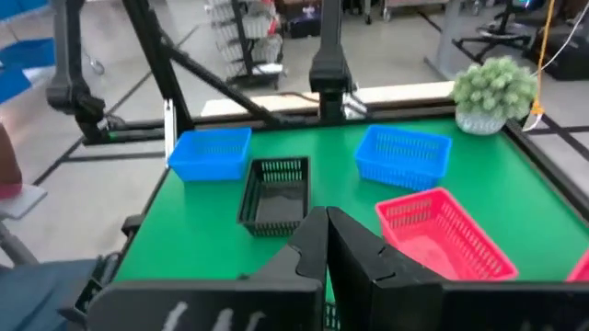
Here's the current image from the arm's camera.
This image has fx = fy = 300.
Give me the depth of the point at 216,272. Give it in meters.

0.434 m

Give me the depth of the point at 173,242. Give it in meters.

0.485 m

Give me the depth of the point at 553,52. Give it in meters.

2.321 m

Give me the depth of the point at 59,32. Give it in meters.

0.631 m

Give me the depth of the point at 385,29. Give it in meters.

3.467 m

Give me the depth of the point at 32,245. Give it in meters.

1.617 m

